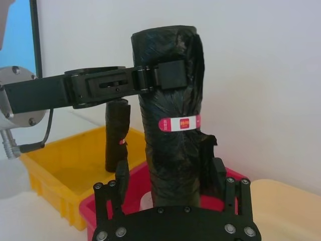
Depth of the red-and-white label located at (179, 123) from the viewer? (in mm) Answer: Roughly 147 millimeters
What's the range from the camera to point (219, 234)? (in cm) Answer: Roughly 9.6 centimeters
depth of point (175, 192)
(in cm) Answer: Roughly 16.3 centimeters
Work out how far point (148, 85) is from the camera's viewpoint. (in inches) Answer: Roughly 5.4 inches
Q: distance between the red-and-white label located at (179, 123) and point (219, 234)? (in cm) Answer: Roughly 7.5 centimeters
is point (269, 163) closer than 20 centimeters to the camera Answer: No
